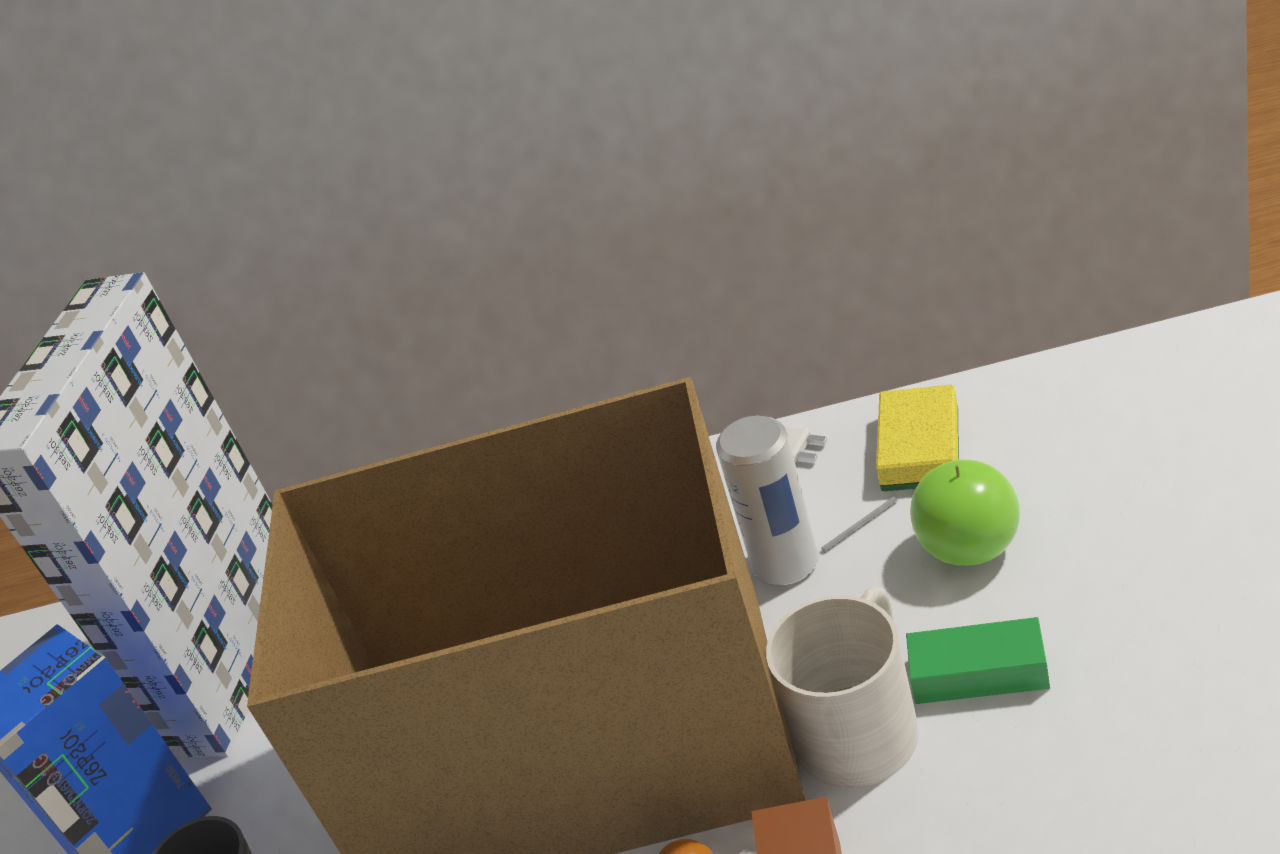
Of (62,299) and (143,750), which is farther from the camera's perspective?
(62,299)

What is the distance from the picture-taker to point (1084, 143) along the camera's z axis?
5.082 ft

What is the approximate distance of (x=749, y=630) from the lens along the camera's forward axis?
91.9cm

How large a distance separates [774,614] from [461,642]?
239 mm

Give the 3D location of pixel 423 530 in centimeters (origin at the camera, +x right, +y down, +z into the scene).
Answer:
(-15.5, 7.4, 110.1)

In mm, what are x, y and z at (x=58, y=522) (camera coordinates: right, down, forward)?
(-394, 65, 1043)

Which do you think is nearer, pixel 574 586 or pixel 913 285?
pixel 574 586

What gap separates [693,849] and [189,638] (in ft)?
1.415

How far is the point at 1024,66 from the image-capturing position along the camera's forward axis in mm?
1491

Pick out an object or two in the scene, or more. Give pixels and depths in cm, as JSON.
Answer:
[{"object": "mug", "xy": [836, 660], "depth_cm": 107.0}, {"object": "can", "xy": [767, 499], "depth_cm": 112.4}]

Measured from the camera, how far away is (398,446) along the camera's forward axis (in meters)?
1.713

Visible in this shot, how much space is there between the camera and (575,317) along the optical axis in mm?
1627

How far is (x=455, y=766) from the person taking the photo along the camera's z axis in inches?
38.00

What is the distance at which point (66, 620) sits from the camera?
4.522 ft

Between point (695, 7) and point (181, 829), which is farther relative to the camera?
point (695, 7)

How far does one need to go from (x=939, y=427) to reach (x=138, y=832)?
26.81 inches

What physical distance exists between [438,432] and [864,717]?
82.9 centimetres

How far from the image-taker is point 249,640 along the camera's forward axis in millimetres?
1240
